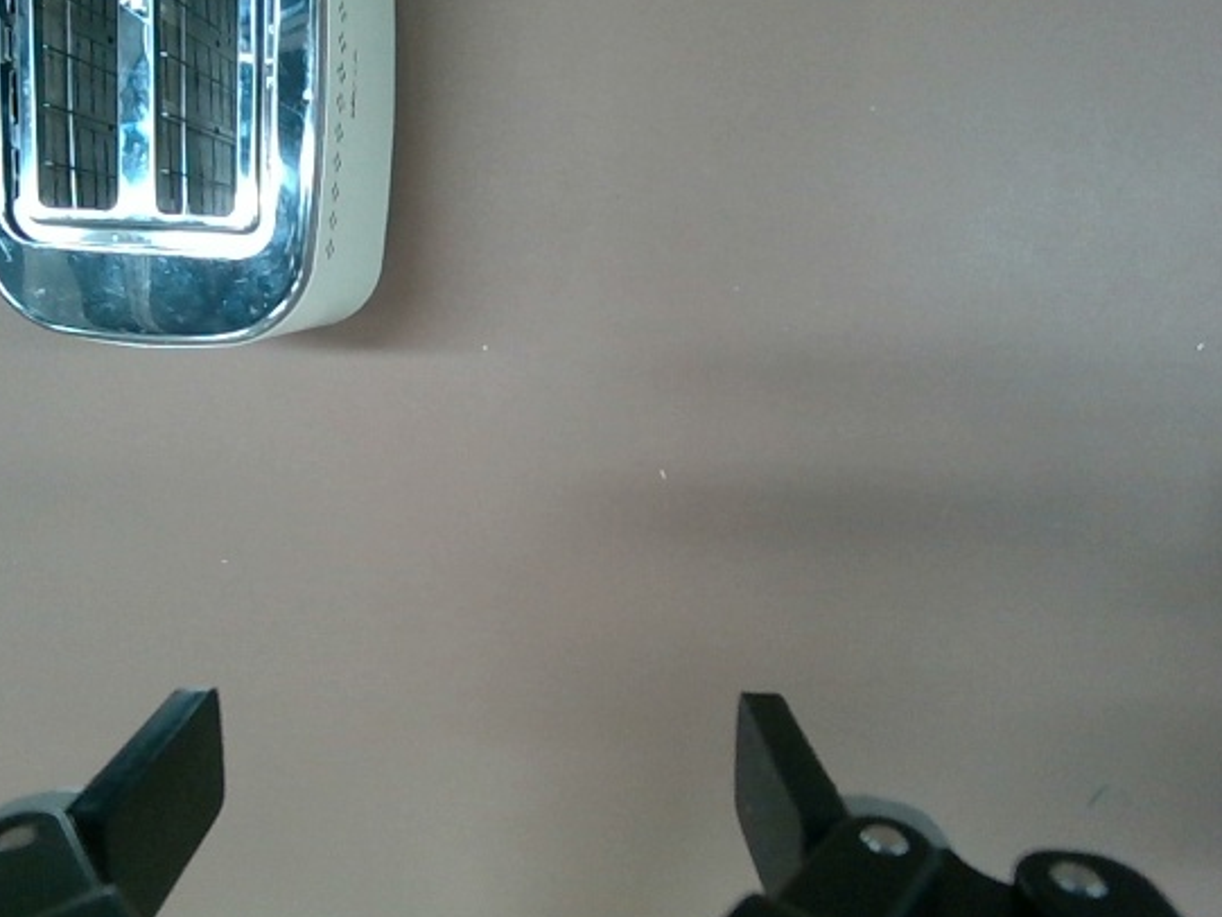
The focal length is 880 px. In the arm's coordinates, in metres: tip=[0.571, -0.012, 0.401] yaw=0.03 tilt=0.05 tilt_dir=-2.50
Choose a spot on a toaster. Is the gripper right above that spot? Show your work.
Toaster: at (181, 21)
Spot straight below the gripper: (542, 438)
Gap right in the picture ≈ -0.155 m
Gap up in the picture ≈ 0.215 m
Picture right, in the arm's axes = (cos(yaw), sin(yaw)) = (cos(0.03), sin(0.03)) = (1.000, 0.030)
Picture up, in the arm's axes = (-sin(yaw), cos(yaw)) = (-0.030, 1.000)
Move = gap right · picture right + gap up · picture up = -0.155 · (1.000, 0.030) + 0.215 · (-0.030, 1.000) = (-0.161, 0.210) m
Target = tip + move = (0.571, -0.012) + (-0.161, 0.210) = (0.410, 0.198) m
Length of the move = √((-0.161)² + 0.210²) = 0.265 m
Lined up (within 0.02 m)? 0.265 ≥ 0.02, so no
